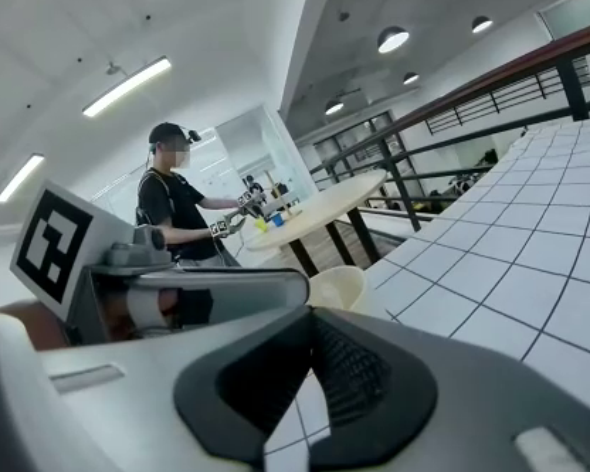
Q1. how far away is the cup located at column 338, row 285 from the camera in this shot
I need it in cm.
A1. 21.4 cm

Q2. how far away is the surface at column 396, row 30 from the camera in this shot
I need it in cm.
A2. 190.0 cm

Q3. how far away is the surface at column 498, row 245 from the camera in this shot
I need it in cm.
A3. 20.7 cm

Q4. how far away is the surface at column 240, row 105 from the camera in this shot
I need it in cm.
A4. 304.1 cm

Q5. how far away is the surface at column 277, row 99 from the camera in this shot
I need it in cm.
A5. 296.5 cm

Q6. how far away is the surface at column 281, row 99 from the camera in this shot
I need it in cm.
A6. 283.3 cm

